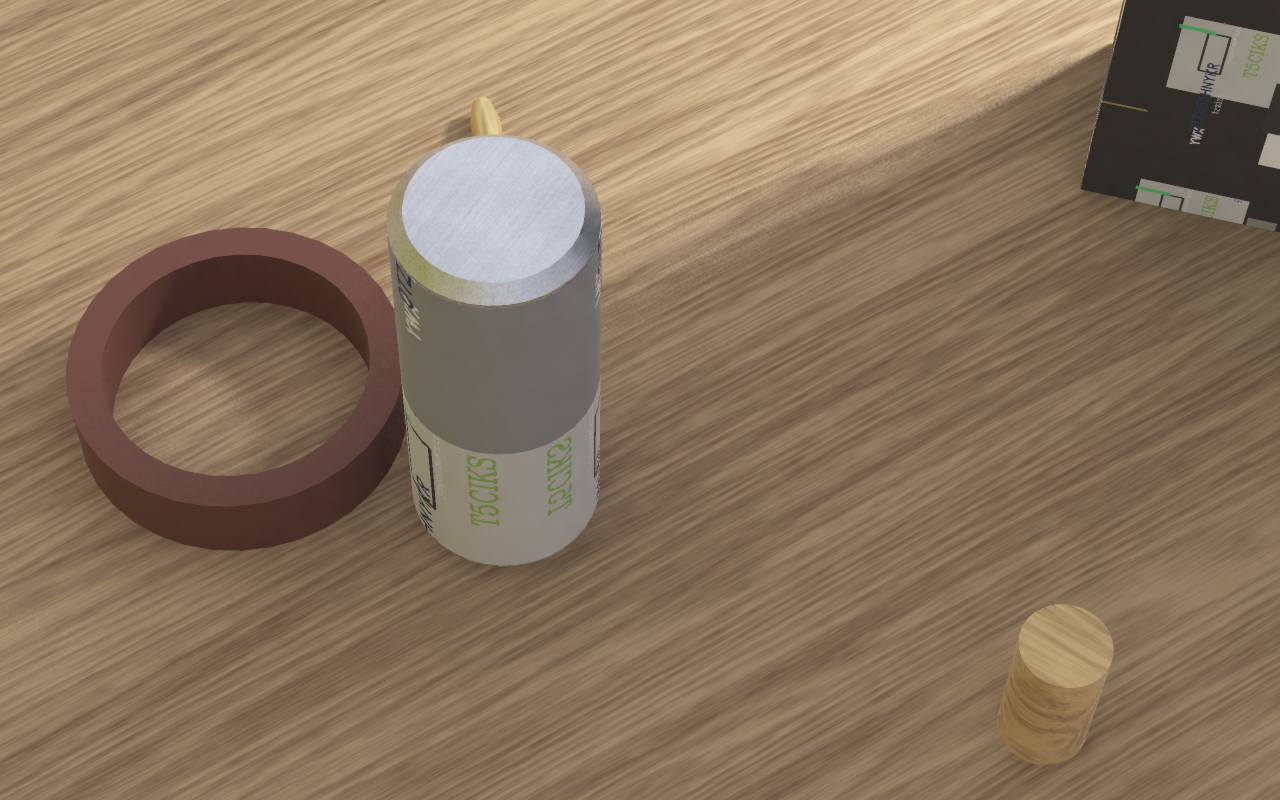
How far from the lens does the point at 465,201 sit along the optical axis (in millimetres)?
682

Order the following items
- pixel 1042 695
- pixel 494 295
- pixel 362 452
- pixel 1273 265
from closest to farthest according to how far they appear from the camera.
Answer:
pixel 494 295 → pixel 1042 695 → pixel 362 452 → pixel 1273 265

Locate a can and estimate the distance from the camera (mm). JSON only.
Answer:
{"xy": [499, 345], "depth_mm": 684}

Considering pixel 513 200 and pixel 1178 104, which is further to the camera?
pixel 1178 104

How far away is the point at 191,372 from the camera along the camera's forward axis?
814mm

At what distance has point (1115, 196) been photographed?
0.854 meters

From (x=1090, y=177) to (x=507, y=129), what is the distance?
0.181 metres

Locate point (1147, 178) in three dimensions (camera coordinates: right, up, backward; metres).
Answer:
(0.154, 0.067, -0.844)

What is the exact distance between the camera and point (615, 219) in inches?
33.38

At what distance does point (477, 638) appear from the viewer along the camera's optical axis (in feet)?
2.517

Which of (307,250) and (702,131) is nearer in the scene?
(307,250)

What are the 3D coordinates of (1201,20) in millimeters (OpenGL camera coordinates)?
(158, 107, -782)

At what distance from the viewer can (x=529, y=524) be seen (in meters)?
0.758

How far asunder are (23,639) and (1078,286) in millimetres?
326

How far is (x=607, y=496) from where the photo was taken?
2.602 feet

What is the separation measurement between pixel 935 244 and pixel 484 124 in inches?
5.64

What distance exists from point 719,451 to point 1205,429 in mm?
142

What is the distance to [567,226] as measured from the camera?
67.8 centimetres
